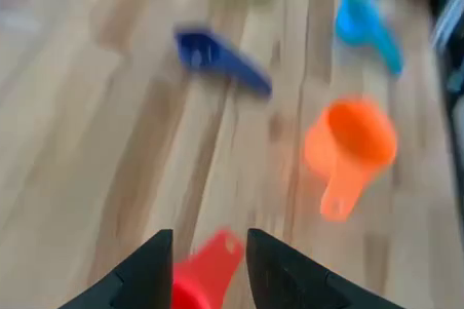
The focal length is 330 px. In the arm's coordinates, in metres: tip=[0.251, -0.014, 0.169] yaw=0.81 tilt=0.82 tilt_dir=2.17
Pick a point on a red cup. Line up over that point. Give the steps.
Red cup: at (192, 299)
Going straight down, the gripper lands at: (146, 307)
Offset right in the image ≈ 0.028 m
Offset up in the image ≈ 0.001 m
Image right, in the arm's axes = (cos(yaw), sin(yaw)) = (cos(0.81), sin(0.81)) = (0.689, 0.724)
Image up, in the arm's axes = (-sin(yaw), cos(yaw)) = (-0.724, 0.689)
Move = offset right × image right + offset up × image up = 0.028 × (0.689, 0.724) + 0.001 × (-0.724, 0.689) = (0.019, 0.021) m
Goal = tip + move = (0.251, -0.014) + (0.019, 0.021) = (0.270, 0.007) m
Length of the move = √(0.019² + 0.021²) = 0.028 m
Lined up to begin with (within 0.02 m)? 0.028 ≥ 0.02, so no
